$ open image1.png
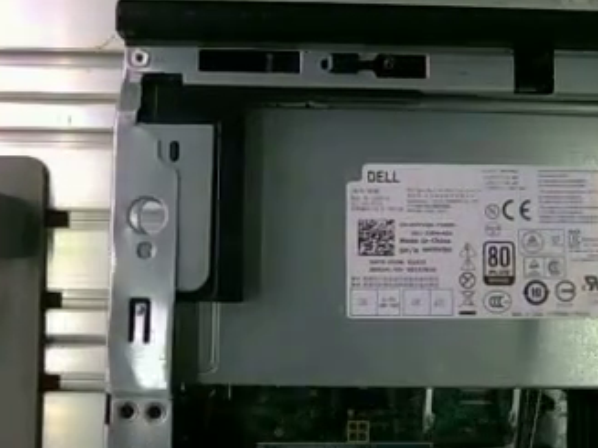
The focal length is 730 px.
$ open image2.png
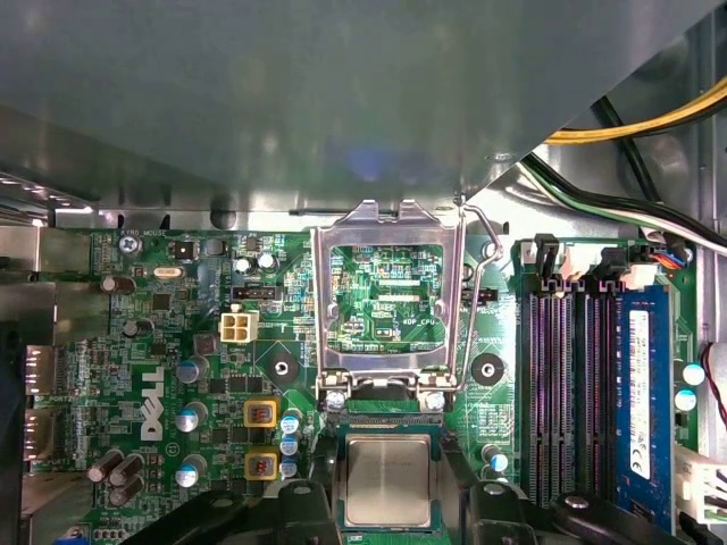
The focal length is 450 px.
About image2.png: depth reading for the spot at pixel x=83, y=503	154 mm
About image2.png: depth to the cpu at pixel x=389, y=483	154 mm
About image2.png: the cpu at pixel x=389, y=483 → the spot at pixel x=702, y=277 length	144 mm
